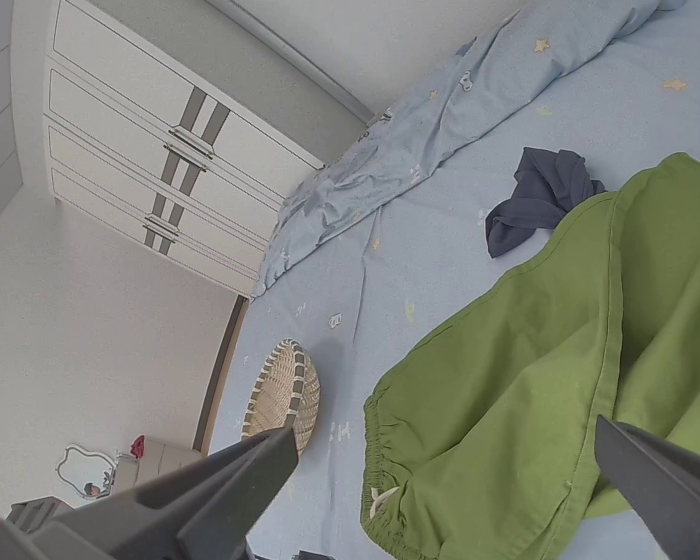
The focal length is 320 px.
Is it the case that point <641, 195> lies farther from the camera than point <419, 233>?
No
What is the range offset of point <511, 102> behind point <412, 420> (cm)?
Around 12.0 centimetres deeper.
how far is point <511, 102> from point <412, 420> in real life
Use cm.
Around 57.1 centimetres.
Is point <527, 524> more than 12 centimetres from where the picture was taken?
Yes
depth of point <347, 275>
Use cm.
Somewhere near 75.7 centimetres.
